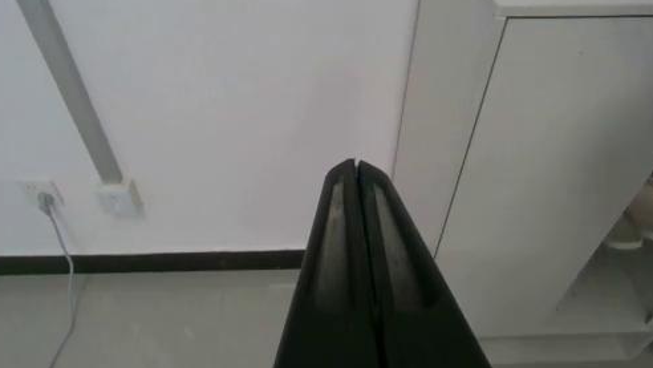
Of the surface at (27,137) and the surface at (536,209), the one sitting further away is the surface at (27,137).
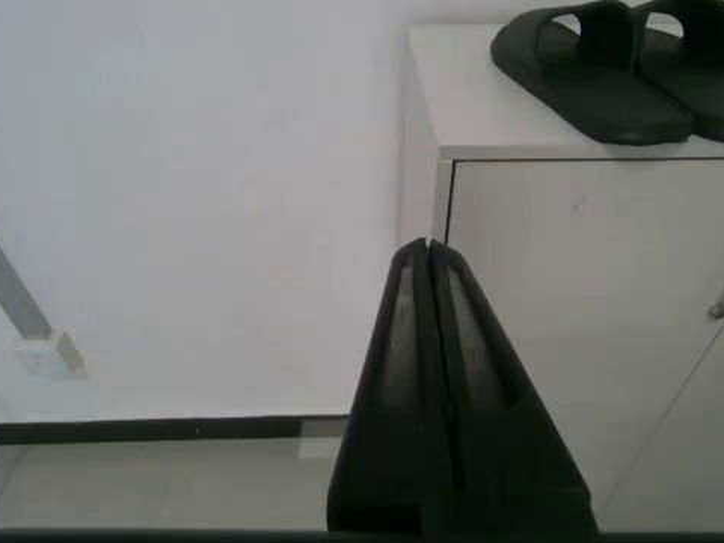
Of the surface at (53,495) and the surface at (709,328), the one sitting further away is the surface at (53,495).
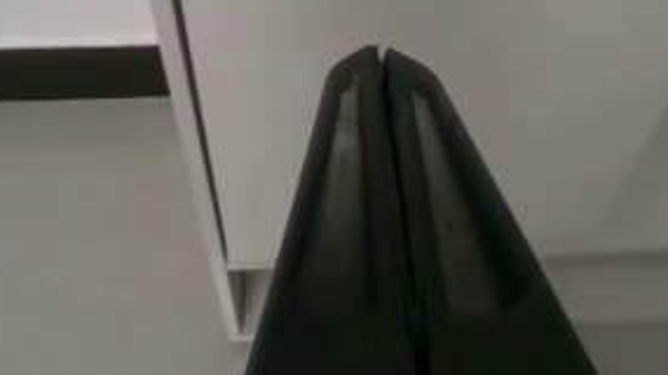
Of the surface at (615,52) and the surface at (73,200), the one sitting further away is the surface at (73,200).
